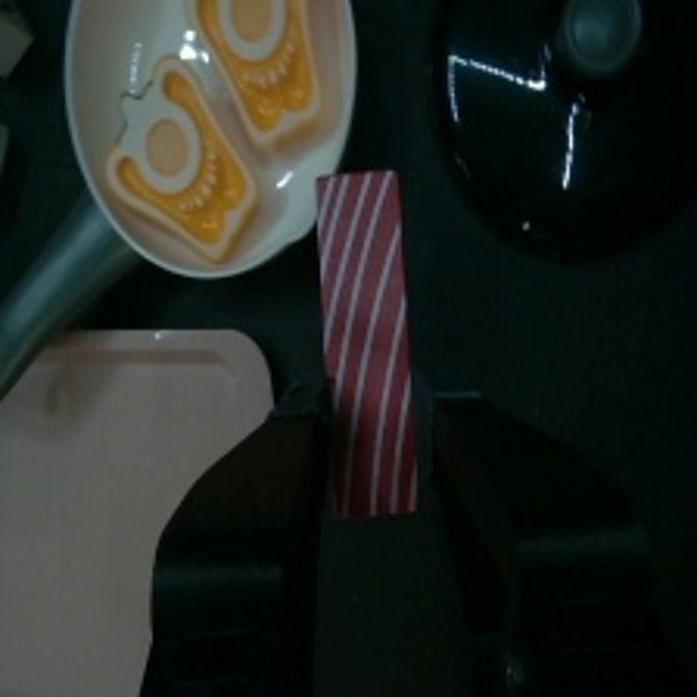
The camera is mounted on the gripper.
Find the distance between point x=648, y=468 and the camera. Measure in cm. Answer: 18.7 cm
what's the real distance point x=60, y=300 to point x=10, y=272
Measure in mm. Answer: 58 mm
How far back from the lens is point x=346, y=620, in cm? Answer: 20.9 cm
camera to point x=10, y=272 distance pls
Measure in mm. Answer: 228 mm
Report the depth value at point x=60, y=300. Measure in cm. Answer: 19.3 cm
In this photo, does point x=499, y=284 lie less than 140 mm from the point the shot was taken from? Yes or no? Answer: no
